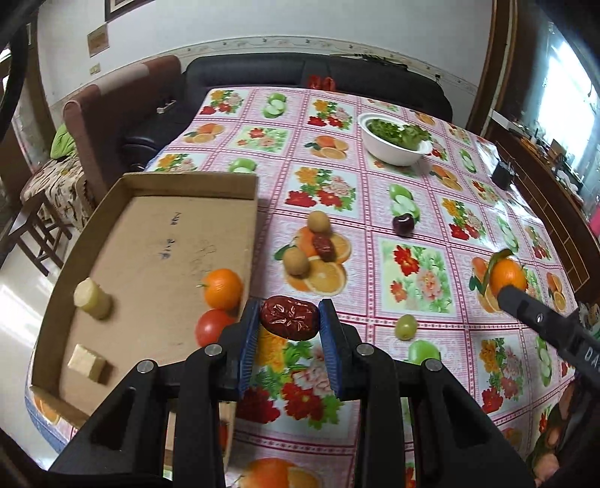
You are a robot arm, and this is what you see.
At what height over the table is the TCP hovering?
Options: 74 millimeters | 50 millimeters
74 millimeters
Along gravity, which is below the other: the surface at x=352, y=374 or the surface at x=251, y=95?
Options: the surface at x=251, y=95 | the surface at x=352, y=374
the surface at x=251, y=95
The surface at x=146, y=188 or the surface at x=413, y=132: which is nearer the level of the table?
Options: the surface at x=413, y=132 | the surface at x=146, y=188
the surface at x=146, y=188
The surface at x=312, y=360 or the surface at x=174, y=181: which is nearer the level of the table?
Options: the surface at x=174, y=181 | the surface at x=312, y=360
the surface at x=312, y=360
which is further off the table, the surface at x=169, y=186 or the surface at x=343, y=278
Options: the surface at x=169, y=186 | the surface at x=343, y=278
the surface at x=169, y=186
